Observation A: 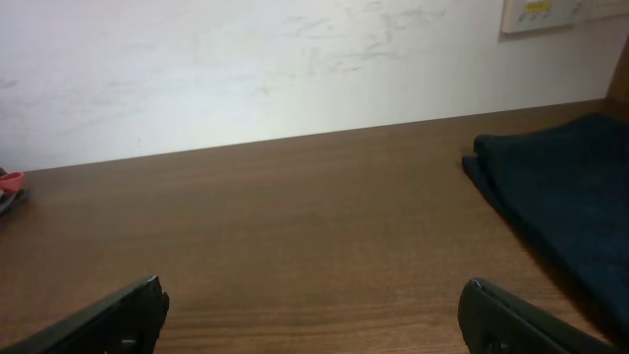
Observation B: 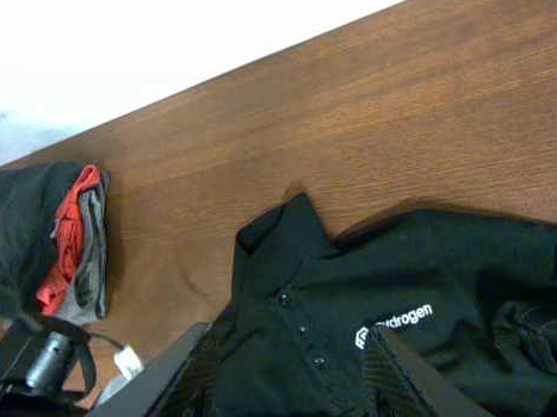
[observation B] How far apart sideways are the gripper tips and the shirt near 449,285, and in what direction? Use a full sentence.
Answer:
The side offset from the fingertips to the shirt near 449,285 works out to 153 millimetres right.
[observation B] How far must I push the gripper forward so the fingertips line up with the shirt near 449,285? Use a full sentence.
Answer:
Counting only the direction the gripper points, the shirt near 449,285 is ahead of the jaw tips by 234 millimetres.
